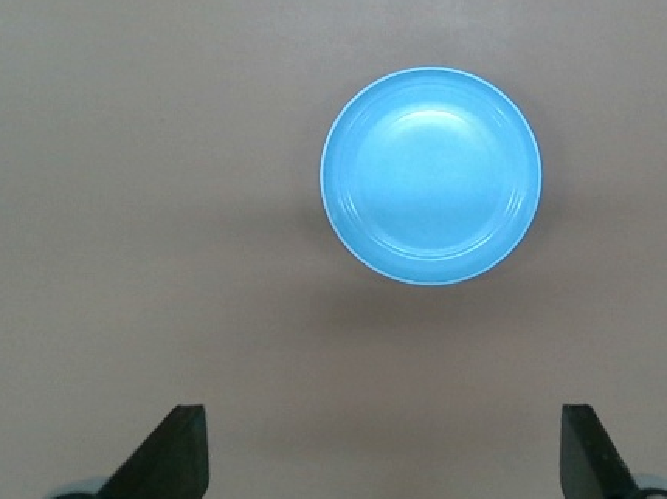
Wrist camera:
Input: What up/down adjustment of the end effector, in its own frame, centers it on the blue plate seen at (430, 172) (centimetres)? Format: JSON Positive means up.
Output: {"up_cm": 4.5}
Input: depth from camera for the blue plate seen at (430, 172)
[centimetres] Format: JSON
Output: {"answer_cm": 55.6}
Input: Operator question: is the blue plate seen at (430, 172) to the gripper's left in this view? Format: JSON
Output: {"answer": false}
